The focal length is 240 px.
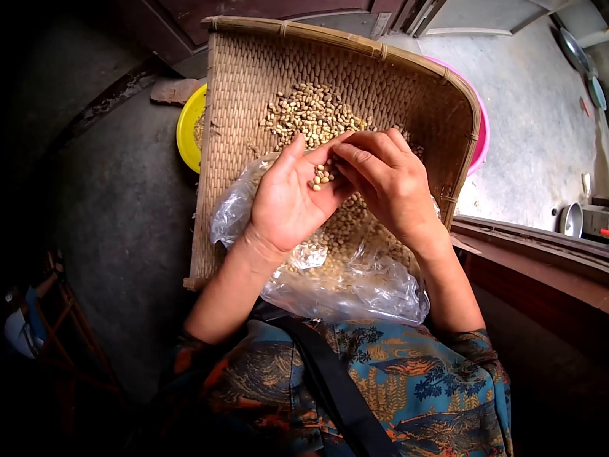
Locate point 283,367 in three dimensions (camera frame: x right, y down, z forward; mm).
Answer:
(-21, 124, 183)

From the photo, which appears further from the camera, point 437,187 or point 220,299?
point 437,187

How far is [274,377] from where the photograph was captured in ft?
0.58

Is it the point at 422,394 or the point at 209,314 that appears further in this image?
the point at 209,314

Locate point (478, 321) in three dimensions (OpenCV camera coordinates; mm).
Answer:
(251, 138, 253)

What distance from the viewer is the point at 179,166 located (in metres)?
0.84

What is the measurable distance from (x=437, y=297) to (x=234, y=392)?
0.26 metres

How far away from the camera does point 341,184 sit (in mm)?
259

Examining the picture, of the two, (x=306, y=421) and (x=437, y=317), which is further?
(x=437, y=317)

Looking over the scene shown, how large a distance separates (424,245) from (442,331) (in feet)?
0.52

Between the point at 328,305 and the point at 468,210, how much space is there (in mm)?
938

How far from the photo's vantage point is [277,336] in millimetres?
215

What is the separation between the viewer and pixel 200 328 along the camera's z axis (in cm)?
26.9

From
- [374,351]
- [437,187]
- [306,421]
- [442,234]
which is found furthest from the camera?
[437,187]

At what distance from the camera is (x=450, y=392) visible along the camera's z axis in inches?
5.58

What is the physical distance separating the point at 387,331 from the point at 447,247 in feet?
0.39

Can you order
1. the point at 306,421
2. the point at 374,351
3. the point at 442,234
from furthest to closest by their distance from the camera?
the point at 442,234 > the point at 374,351 > the point at 306,421

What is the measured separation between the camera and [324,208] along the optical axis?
259 mm

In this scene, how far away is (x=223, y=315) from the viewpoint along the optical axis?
0.27m

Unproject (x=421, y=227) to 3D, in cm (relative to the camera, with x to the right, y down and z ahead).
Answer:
(12.1, -0.1, 22.1)

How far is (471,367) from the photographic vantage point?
0.16 m

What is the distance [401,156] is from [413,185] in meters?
0.03

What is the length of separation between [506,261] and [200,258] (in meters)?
0.57
